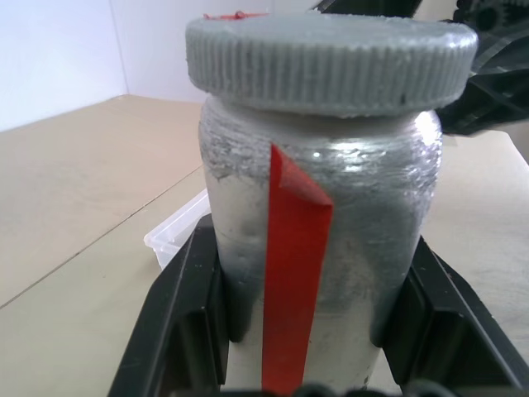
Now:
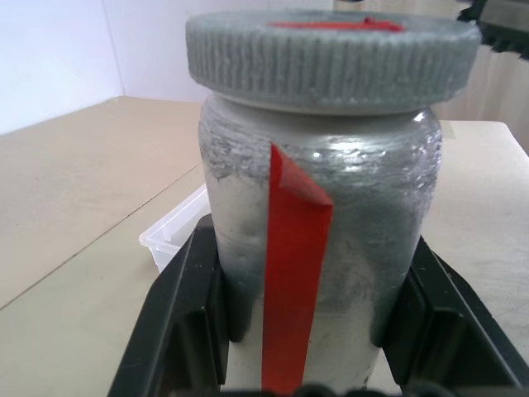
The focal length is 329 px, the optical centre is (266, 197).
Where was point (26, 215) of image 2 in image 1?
[28, 212]
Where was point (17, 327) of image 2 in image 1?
[19, 325]
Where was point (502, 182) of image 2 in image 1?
[502, 191]
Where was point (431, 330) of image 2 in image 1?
on the gripper
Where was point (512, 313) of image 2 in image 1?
[512, 322]
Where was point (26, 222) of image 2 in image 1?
[28, 219]
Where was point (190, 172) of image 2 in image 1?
[193, 173]
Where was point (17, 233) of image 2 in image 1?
[20, 230]
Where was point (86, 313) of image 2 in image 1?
[88, 312]
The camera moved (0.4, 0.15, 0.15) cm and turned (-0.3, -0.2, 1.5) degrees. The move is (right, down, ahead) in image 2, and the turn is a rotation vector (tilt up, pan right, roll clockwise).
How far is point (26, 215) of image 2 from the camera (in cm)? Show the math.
In image 1: (28, 212)
Lens distortion: too large to triangulate
Estimated depth ~ 32.7 cm
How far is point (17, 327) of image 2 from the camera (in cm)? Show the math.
In image 1: (19, 325)
Lens distortion: too large to triangulate
Estimated depth ~ 20.8 cm
